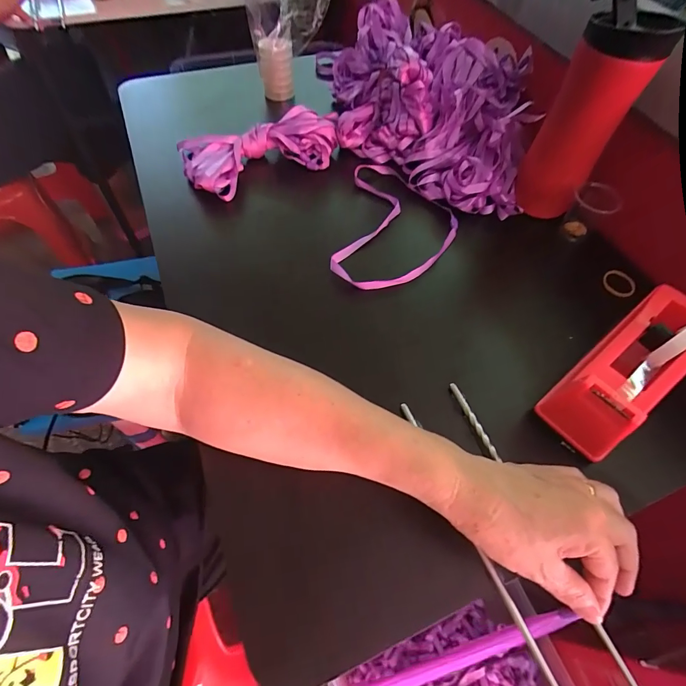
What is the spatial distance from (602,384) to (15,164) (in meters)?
1.37

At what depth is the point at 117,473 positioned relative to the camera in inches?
17.59

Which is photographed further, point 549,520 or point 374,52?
point 374,52

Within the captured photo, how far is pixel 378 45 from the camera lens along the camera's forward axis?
0.56m

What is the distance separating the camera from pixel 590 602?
0.814 feet

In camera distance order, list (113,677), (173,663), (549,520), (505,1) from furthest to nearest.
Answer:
(505,1) → (173,663) → (113,677) → (549,520)

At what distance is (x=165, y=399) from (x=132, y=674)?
205 mm

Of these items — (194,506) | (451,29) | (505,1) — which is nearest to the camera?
(194,506)

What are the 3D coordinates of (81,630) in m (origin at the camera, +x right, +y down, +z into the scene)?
(-0.157, 0.173, 0.233)

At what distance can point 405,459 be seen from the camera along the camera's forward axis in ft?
0.82

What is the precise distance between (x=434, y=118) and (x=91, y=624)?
23.98 inches

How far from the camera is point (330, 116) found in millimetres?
519

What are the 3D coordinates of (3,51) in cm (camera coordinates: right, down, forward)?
(-124.4, -106.9, 141.6)

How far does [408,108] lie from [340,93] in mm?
160

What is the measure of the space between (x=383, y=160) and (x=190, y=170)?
25.6 cm

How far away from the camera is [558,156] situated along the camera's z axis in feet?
1.42

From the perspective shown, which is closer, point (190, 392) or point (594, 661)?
point (190, 392)

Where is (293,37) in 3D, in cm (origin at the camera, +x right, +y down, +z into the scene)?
(-6.9, -42.7, 53.9)

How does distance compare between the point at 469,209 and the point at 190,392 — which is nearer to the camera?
the point at 190,392

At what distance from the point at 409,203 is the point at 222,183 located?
235 millimetres

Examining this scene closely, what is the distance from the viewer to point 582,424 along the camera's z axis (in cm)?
29.9

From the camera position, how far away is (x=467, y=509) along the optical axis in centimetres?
24.2

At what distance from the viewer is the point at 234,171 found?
1.602 feet
